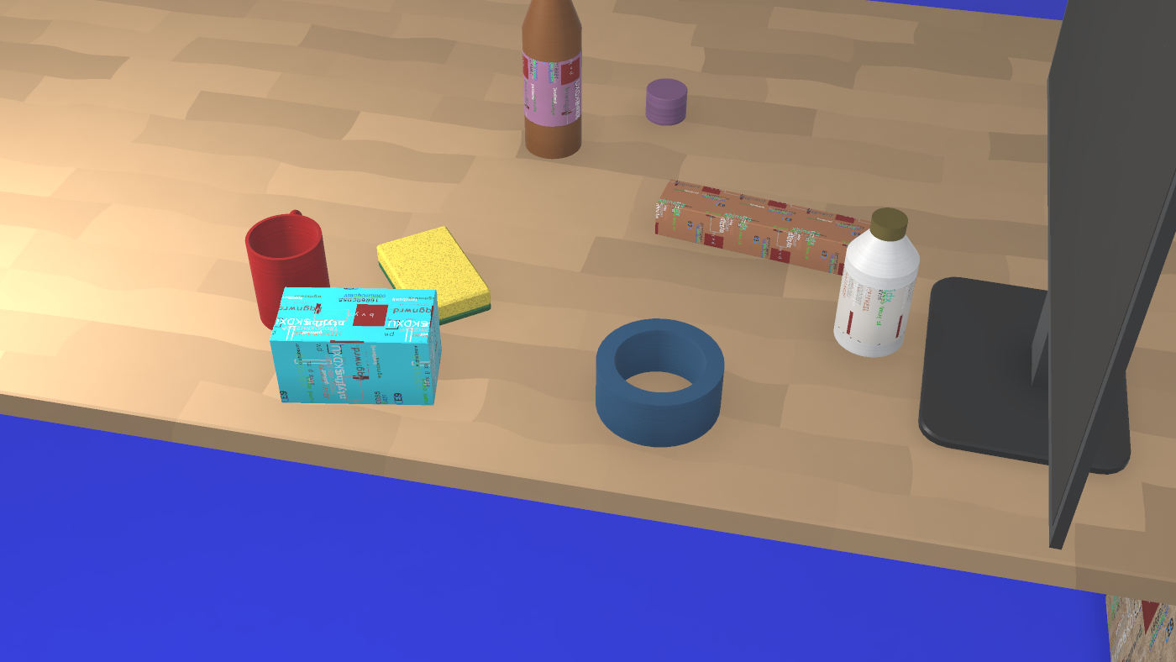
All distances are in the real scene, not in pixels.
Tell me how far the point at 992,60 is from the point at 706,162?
405mm

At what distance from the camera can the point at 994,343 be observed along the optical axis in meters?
1.222

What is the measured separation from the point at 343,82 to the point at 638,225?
0.419m

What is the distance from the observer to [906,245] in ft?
3.830

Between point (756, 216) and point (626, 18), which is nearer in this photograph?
point (756, 216)

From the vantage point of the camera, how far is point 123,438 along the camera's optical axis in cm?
238.4

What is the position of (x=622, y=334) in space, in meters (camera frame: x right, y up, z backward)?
(0.029, -0.003, -1.171)

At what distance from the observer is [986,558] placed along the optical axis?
1065 mm

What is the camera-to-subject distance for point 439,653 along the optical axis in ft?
6.749

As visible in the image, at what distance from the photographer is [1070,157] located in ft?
3.630

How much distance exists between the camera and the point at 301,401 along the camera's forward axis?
46.21 inches

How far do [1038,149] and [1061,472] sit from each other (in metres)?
0.649

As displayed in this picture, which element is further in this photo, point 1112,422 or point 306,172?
point 306,172

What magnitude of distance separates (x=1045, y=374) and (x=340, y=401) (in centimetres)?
59.6

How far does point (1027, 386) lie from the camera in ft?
3.874

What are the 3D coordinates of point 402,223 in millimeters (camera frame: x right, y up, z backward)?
(-183, 106, -1366)

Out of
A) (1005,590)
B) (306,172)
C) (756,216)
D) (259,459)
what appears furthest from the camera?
(259,459)
